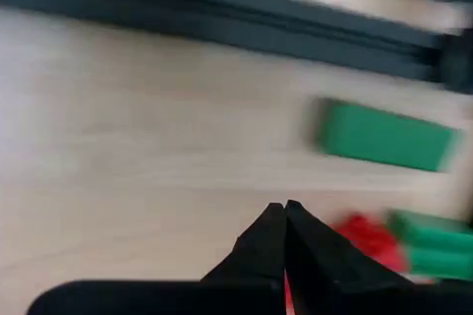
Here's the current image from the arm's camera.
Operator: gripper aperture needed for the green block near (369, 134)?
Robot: Something like 1 inch.
